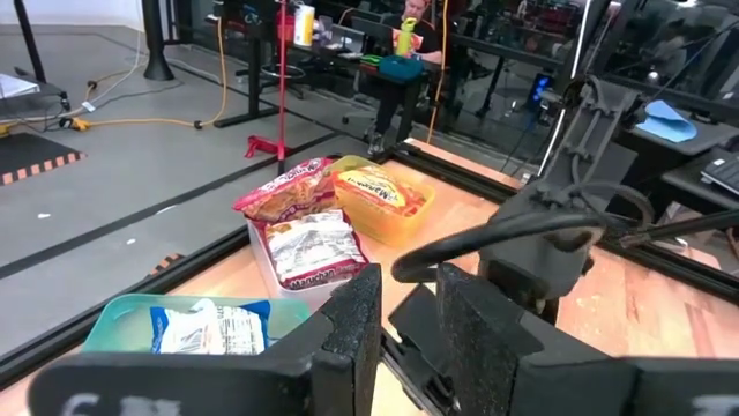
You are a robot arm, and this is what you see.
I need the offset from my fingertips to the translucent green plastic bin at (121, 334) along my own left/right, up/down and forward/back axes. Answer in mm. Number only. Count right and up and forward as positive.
-264, -188, +210
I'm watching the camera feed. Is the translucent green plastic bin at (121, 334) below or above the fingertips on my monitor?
below
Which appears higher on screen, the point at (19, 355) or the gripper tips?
the gripper tips
